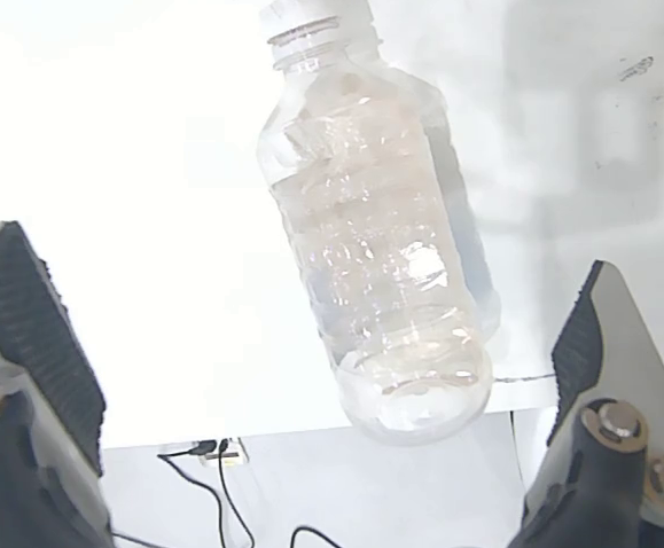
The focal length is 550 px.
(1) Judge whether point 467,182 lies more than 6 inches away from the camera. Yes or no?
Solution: yes
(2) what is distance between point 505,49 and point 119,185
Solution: ~7.9 inches
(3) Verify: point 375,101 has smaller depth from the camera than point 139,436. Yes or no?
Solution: yes
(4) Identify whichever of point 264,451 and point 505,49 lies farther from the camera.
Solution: My answer is point 264,451.
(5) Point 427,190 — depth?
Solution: 8.3 inches, roughly.
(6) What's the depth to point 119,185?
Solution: Depth: 11.3 inches.
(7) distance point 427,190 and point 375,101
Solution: Roughly 1.6 inches.
